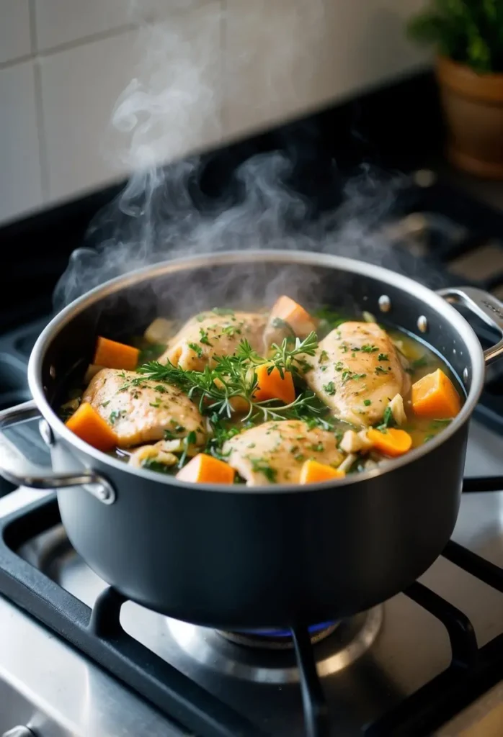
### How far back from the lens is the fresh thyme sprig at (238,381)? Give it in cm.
81.4 centimeters

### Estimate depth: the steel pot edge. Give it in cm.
85.7 centimeters

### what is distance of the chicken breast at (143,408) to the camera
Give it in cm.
79.3 centimeters

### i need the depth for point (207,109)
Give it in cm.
115.2 centimeters

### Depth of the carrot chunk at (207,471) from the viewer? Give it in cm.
74.1 centimeters

